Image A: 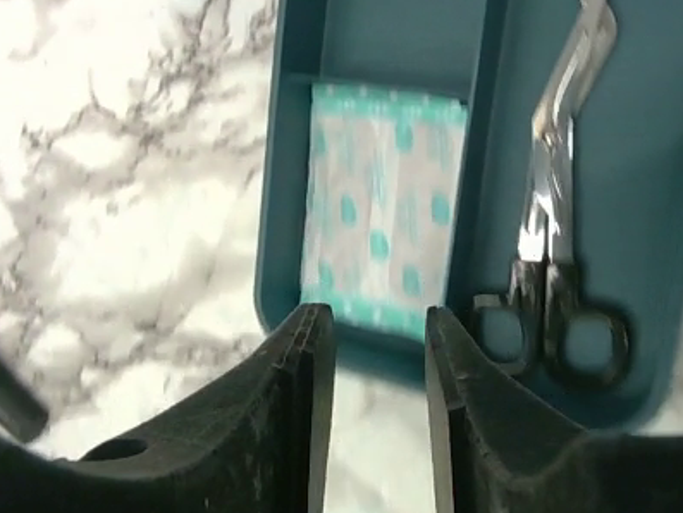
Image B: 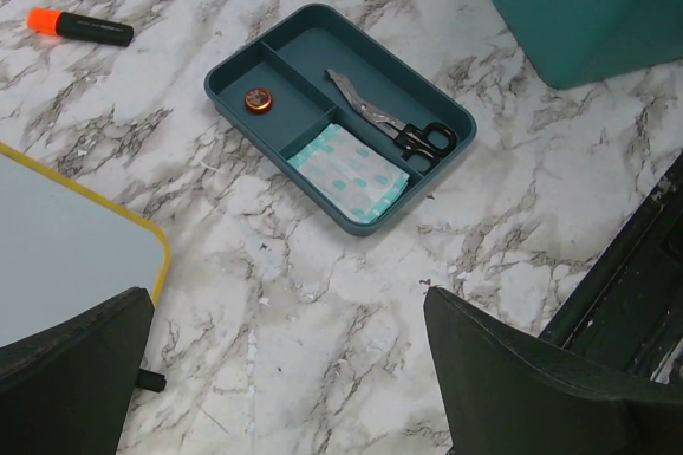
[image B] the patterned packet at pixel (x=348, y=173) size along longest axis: 0.094 metres
